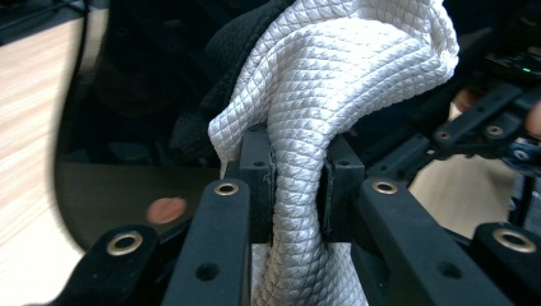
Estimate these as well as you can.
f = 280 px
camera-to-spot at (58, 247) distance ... 21.3 centimeters
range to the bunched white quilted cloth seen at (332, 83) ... 8.7 centimeters
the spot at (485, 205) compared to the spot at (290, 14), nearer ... the spot at (290, 14)
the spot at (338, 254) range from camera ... 8.9 centimeters
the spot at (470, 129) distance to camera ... 14.4 centimeters
